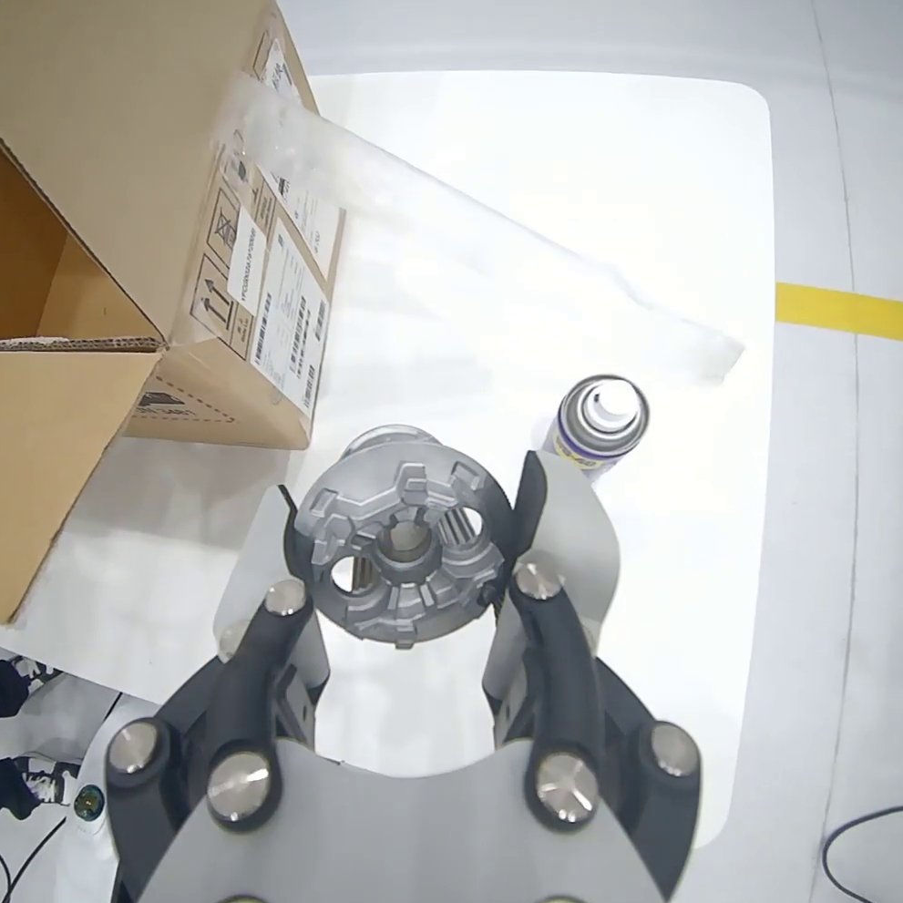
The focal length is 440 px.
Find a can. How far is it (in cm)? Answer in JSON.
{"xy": [604, 415], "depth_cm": 20.9}
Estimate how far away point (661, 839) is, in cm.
5.9
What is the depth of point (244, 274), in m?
0.246
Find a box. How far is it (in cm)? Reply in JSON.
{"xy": [74, 267], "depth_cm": 41.1}
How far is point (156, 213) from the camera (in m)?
0.178
